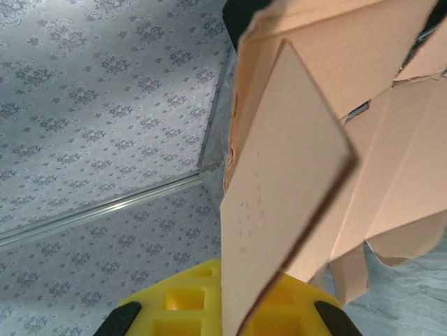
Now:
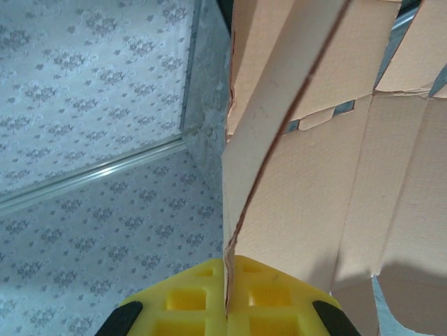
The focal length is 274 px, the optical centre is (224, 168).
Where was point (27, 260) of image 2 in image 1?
[59, 281]
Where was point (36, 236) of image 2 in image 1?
[67, 259]
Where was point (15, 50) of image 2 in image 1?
[84, 104]
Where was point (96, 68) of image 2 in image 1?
[139, 116]
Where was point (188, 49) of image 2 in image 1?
[212, 101]
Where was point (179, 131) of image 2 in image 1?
[197, 168]
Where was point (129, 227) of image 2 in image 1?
[150, 253]
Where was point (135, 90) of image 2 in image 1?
[166, 133]
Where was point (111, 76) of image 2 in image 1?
[149, 122]
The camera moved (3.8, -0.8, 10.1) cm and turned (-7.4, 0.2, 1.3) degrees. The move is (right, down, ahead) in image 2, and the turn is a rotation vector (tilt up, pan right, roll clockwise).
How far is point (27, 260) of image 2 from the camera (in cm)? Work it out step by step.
Match in image 1: (59, 281)
Lens distortion: small
With the camera's turn undone = (59, 281) rotated by (7.4, -0.2, -1.3) degrees = (67, 245)
Parallax in x = 67 - 27 = 40 px
Pixels from centre = 67 - 224 = -157 px
Depth = (focal length * move right - pixels from centre * move ahead) / parallax = (274 * 3.8 - (-157) * 10.1) / 40 = (1041.2 - (-1585.7)) / 40 = 2626.9 / 40 = 65.7 cm
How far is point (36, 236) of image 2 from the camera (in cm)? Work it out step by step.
Match in image 1: (67, 259)
Lens distortion: small
With the camera's turn undone = (67, 259) rotated by (7.4, -0.2, -1.3) degrees = (73, 225)
Parallax in x = 73 - 36 = 37 px
Pixels from centre = 73 - 224 = -151 px
Depth = (focal length * move right - pixels from centre * move ahead) / parallax = (274 * 3.8 - (-151) * 10.1) / 37 = (1041.2 - (-1525.1)) / 37 = 2566.3 / 37 = 69.4 cm
